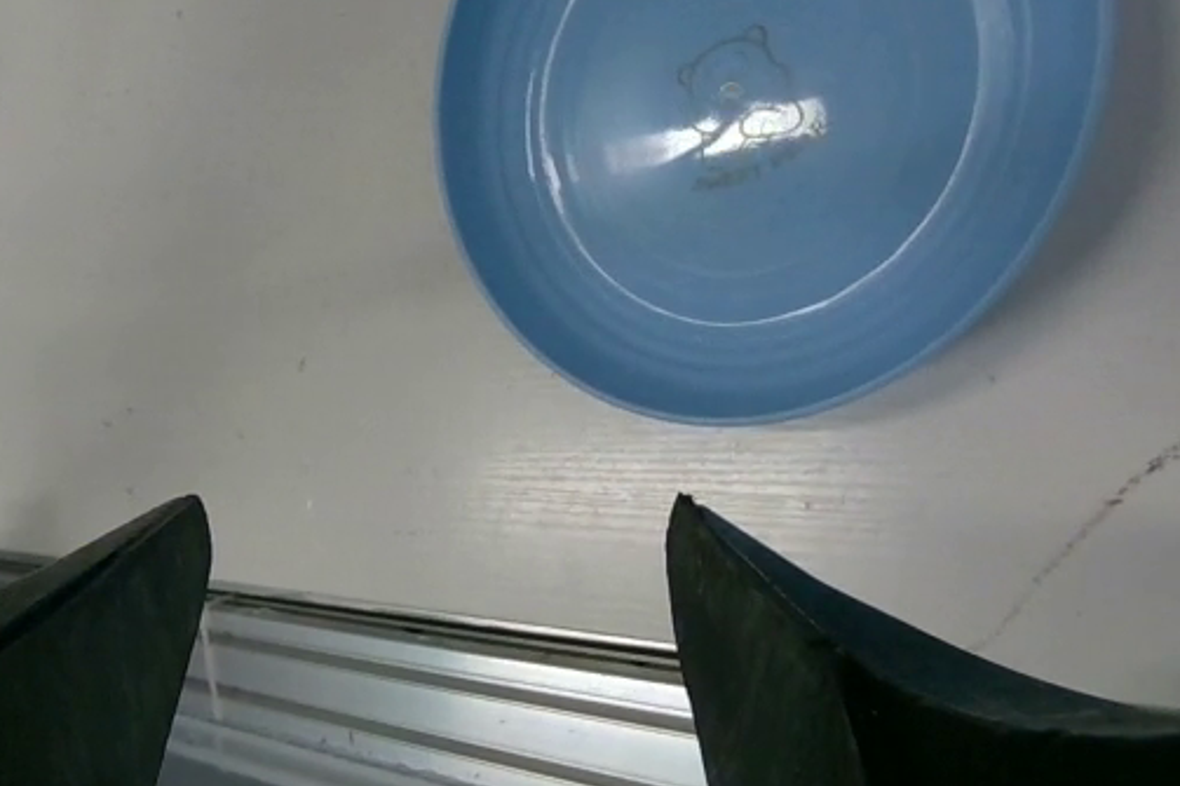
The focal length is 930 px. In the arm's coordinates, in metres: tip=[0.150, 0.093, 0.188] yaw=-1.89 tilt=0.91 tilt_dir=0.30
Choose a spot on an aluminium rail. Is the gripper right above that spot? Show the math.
Aluminium rail: pixel (449, 658)
Spot straight below the gripper: (781, 388)
Error right in the picture ≈ -0.138 m
Error up in the picture ≈ -0.131 m
Picture right, in the arm's axes = (cos(yaw), sin(yaw)) = (cos(-1.89), sin(-1.89)) = (-0.314, -0.949)
Picture up, in the arm's axes = (-sin(yaw), cos(yaw)) = (0.949, -0.314)
Move = error right * picture right + error up * picture up = -0.138 * (-0.314, -0.949) + (-0.131) * (0.949, -0.314) = (-0.081, 0.172) m
Goal = tip + move = (0.150, 0.093) + (-0.081, 0.172) = (0.069, 0.265) m
Distance to move = sqrt((-0.081)^2 + 0.172^2) = 0.190 m
Lined up (within 0.02 m)? 0.190 >= 0.02, so no
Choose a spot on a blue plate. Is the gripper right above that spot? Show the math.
Blue plate: pixel (780, 104)
Spot straight below the gripper: (781, 388)
Error right in the picture ≈ -0.011 m
Error up in the picture ≈ 0.086 m
Picture right, in the arm's axes = (cos(yaw), sin(yaw)) = (cos(-1.89), sin(-1.89)) = (-0.314, -0.949)
Picture up, in the arm's axes = (-sin(yaw), cos(yaw)) = (0.949, -0.314)
Move = error right * picture right + error up * picture up = -0.011 * (-0.314, -0.949) + 0.086 * (0.949, -0.314) = (0.085, -0.017) m
Goal = tip + move = (0.150, 0.093) + (0.085, -0.017) = (0.235, 0.076) m
Distance to move = sqrt(0.085^2 + (-0.017)^2) = 0.087 m
Lined up (within 0.02 m)? 0.087 >= 0.02, so no
